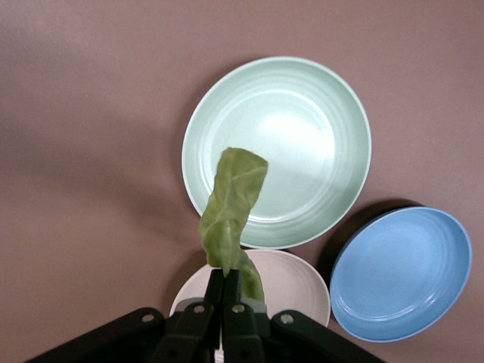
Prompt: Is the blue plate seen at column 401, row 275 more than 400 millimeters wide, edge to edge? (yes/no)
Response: no

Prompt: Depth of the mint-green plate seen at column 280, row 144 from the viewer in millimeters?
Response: about 315 millimeters

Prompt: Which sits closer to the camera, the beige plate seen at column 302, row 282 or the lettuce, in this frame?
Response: the lettuce

